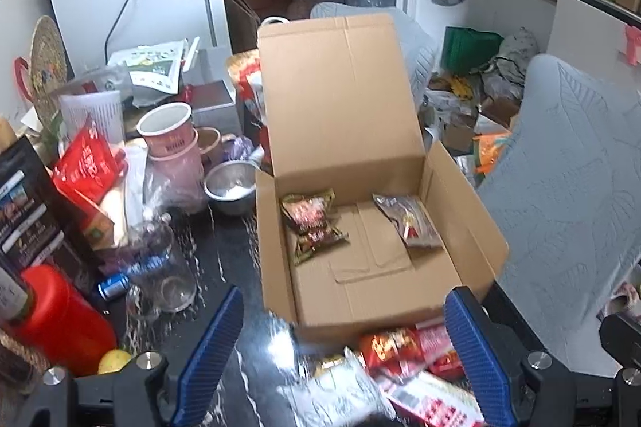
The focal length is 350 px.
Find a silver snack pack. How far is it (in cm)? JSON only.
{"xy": [409, 220], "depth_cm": 48.1}
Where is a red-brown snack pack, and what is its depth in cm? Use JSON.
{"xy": [311, 224], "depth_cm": 48.3}
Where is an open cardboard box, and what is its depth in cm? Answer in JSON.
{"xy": [463, 227], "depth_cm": 43.6}
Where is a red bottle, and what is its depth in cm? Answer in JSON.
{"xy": [67, 325], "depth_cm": 29.2}
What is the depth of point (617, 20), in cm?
97.7
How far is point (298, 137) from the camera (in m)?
0.498
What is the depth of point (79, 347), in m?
0.310
